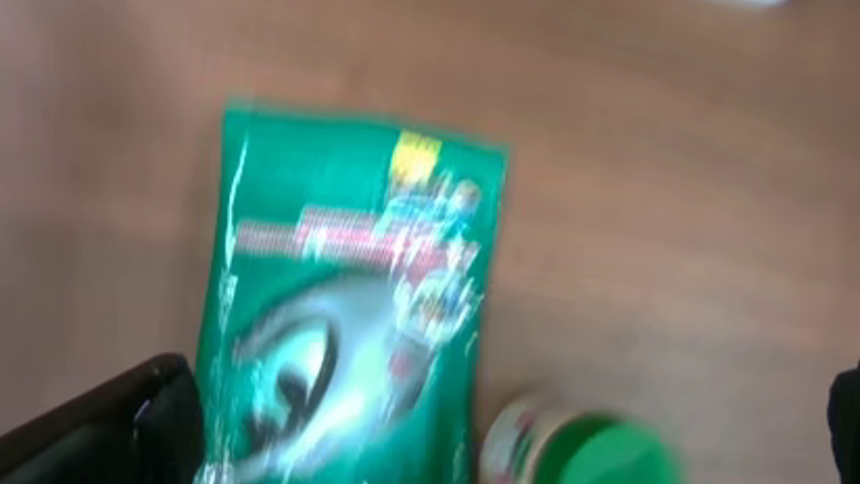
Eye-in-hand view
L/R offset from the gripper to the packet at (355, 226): left 7.6 cm
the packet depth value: 30.2 cm
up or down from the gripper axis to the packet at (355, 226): down
